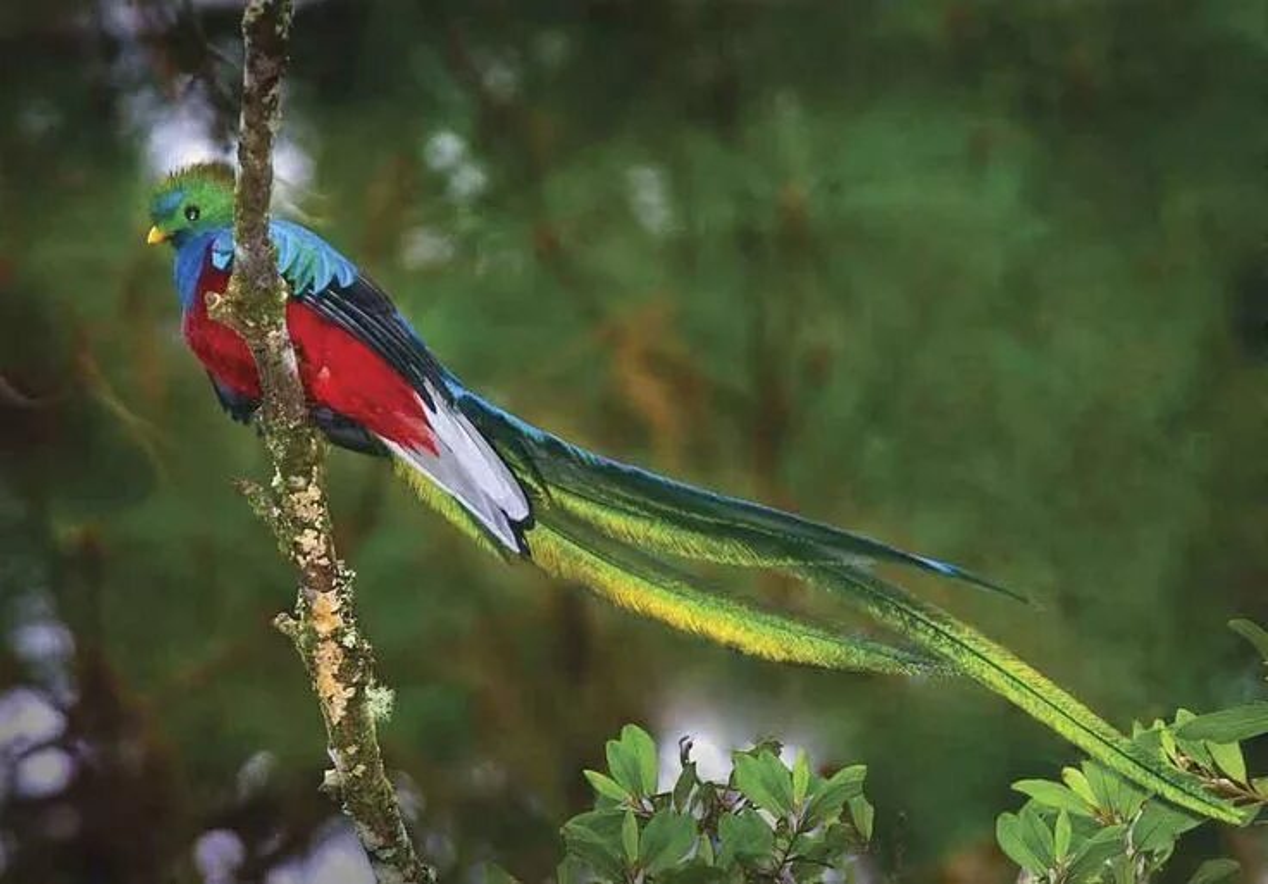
[request] Estimate depth: the quetzal at [588, 491]. (in m) Reply in plain English.
[reply] The quetzal at [588, 491] sits about 1.48m away.
[request] Estimate depth: the green leaf at [1055, 795]. (in m) Reply in plain English.
[reply] The green leaf at [1055, 795] sits about 1.33m away.
[request] Estimate depth: pixel [886, 666]. (in m) Reply in plain English.
[reply] Pixel [886, 666] sits about 1.48m away.
[request] Estimate depth: pixel [827, 0]. (in m) Reply in plain English.
[reply] Pixel [827, 0] sits about 1.52m away.
[request] Estimate depth: pixel [219, 600]. (in m) Reply in plain English.
[reply] Pixel [219, 600] sits about 1.50m away.
